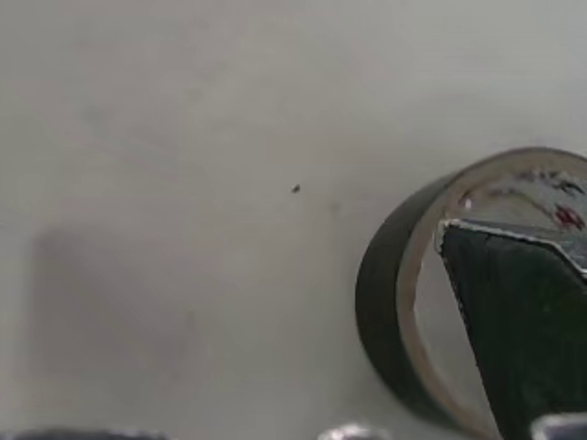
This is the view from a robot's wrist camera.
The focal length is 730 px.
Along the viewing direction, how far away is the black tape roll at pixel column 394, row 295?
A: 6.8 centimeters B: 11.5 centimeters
B
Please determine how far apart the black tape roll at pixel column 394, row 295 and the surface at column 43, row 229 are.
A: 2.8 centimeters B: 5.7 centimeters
B
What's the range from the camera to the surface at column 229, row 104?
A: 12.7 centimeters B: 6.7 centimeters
A
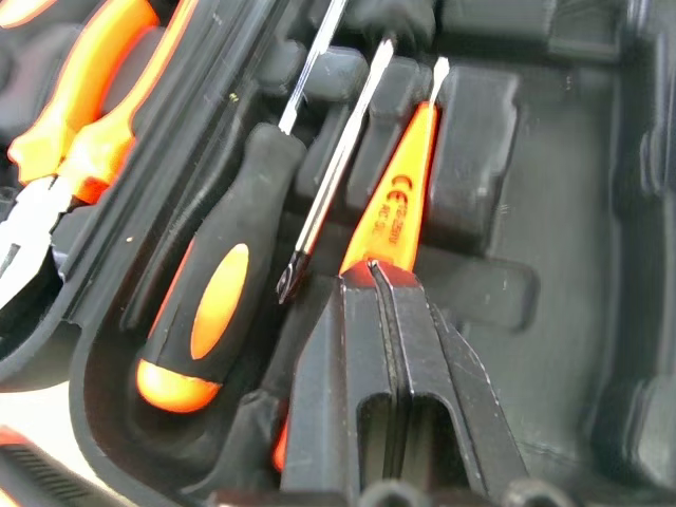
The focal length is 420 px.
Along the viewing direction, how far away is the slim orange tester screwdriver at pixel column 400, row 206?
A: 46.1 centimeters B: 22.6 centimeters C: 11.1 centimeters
C
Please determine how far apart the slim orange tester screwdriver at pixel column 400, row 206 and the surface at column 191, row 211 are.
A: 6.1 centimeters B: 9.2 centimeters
A
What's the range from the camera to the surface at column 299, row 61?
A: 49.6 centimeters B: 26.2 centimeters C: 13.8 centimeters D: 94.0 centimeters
C
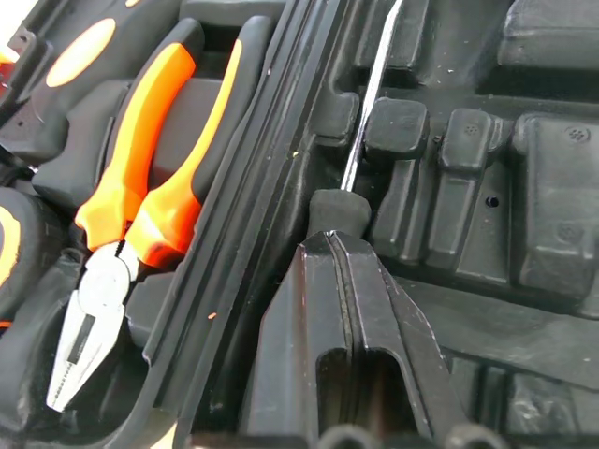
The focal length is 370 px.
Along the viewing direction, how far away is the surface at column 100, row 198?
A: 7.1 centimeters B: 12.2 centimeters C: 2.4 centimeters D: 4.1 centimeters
B
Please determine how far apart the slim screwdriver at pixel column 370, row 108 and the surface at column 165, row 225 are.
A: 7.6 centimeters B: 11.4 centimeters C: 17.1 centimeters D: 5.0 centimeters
A
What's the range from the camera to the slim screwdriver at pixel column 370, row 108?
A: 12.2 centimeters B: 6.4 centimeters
A
